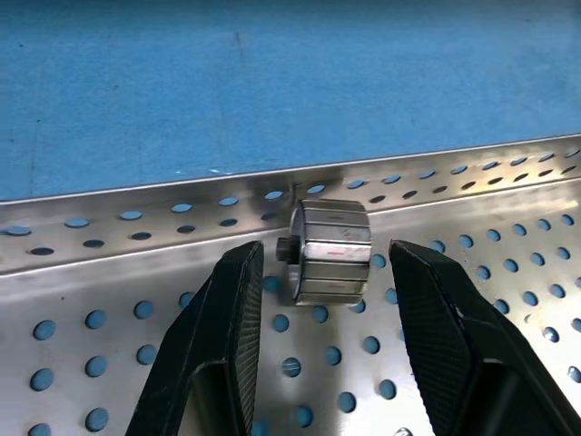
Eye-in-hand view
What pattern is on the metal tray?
Rows of round holes

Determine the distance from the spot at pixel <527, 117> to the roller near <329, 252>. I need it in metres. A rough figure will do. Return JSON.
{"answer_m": 0.17}

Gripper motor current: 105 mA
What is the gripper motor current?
The gripper motor current is 105 mA.

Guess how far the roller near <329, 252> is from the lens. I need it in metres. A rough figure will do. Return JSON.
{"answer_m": 0.11}

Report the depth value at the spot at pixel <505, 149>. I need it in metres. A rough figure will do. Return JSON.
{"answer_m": 0.14}

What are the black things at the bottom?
They are the gripper's two fingers.

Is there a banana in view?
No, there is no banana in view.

